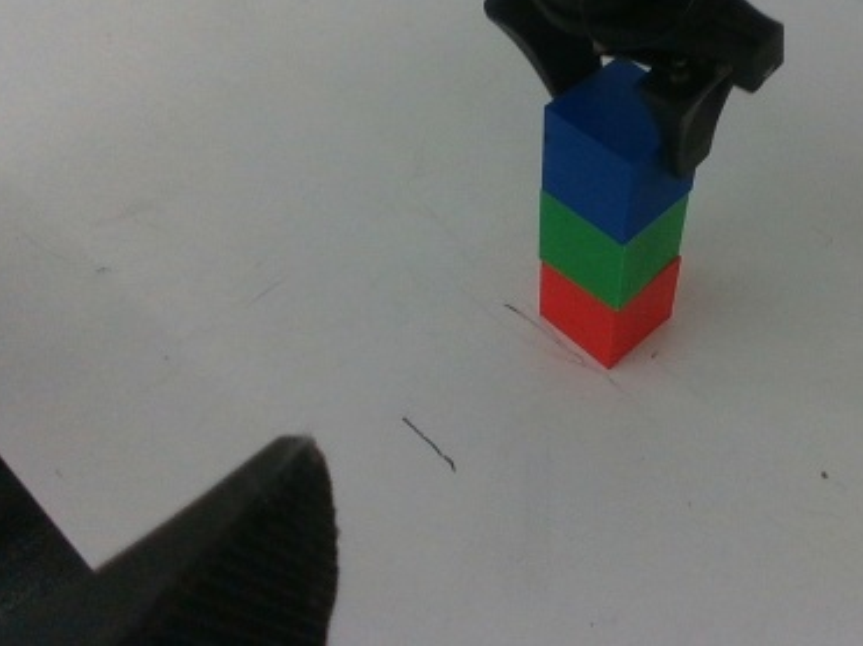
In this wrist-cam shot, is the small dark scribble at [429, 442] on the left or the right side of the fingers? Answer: Left, no doubt.
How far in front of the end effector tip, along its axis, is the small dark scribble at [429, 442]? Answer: That'd be 0.332 m.
